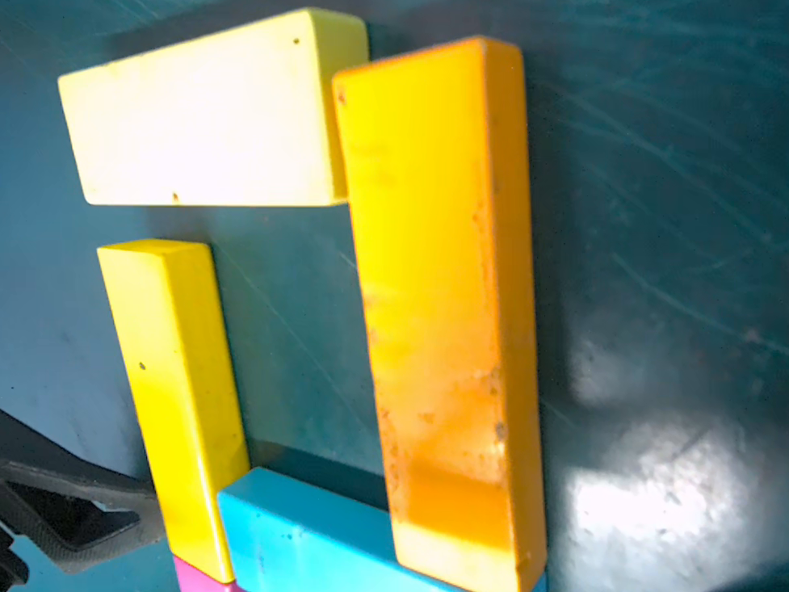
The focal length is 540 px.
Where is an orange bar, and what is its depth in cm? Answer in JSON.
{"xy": [430, 111], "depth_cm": 8.1}
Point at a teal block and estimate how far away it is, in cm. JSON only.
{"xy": [312, 552], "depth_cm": 12.9}
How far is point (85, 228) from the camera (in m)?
0.176
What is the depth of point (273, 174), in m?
0.102
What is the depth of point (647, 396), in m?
0.089
